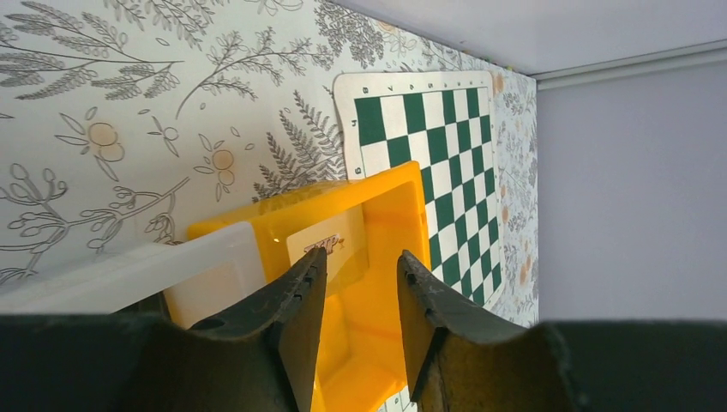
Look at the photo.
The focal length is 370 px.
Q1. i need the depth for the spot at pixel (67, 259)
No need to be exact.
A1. 6 inches.

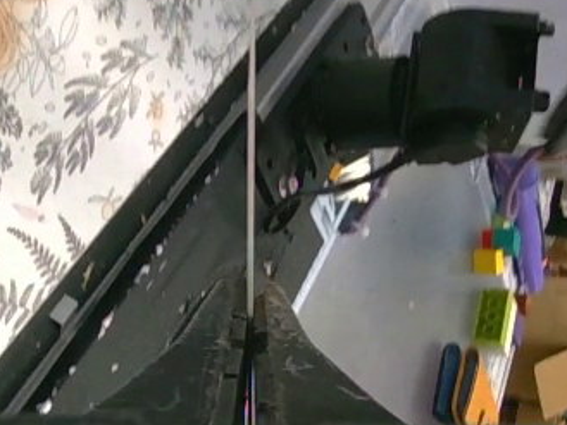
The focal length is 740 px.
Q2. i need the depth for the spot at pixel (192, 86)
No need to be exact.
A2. 16 inches.

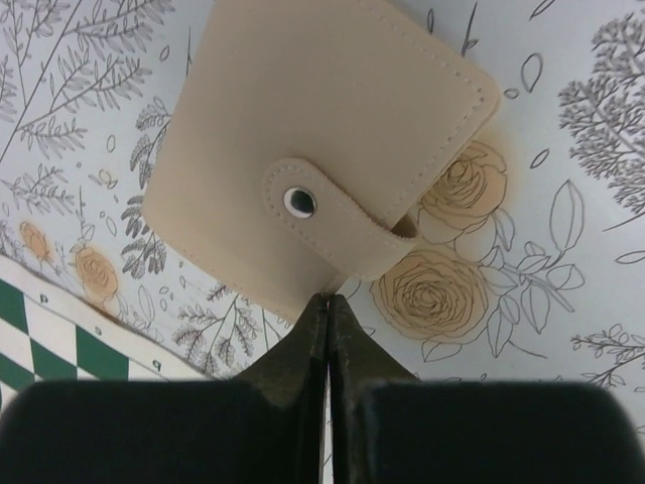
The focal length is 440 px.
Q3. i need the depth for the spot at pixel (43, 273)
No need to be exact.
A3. 9 inches.

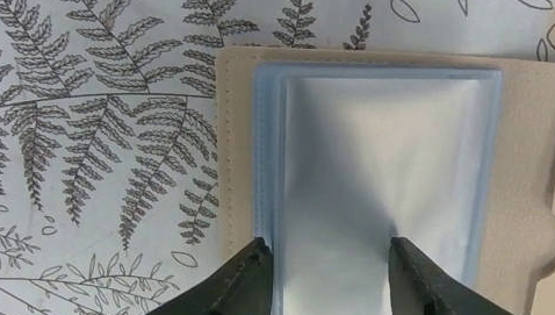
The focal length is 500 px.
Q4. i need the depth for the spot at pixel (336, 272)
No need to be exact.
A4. 6 inches.

